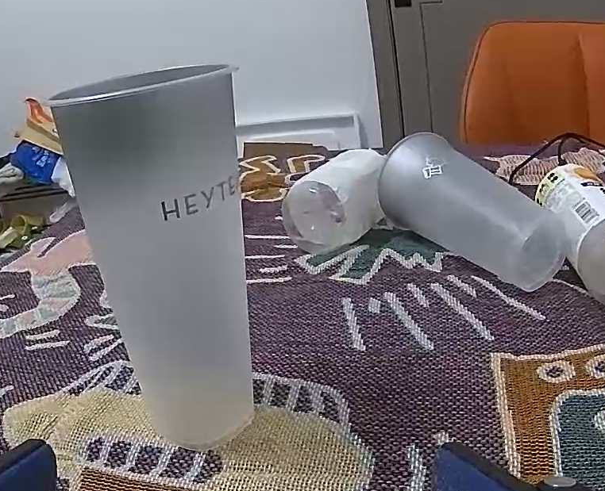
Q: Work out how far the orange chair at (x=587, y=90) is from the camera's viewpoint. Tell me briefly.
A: From the viewpoint of this photo, the orange chair at (x=587, y=90) is 921 millimetres away.
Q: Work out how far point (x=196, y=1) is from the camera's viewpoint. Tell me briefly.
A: From the viewpoint of this photo, point (x=196, y=1) is 1855 millimetres away.
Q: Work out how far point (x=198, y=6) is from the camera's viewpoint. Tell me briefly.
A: From the viewpoint of this photo, point (x=198, y=6) is 1863 millimetres away.
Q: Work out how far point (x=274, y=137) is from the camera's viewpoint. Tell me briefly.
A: From the viewpoint of this photo, point (x=274, y=137) is 1991 millimetres away.
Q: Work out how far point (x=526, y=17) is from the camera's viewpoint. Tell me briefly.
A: From the viewpoint of this photo, point (x=526, y=17) is 1707 millimetres away.
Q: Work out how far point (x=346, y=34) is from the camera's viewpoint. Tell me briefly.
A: From the viewpoint of this photo, point (x=346, y=34) is 1841 millimetres away.
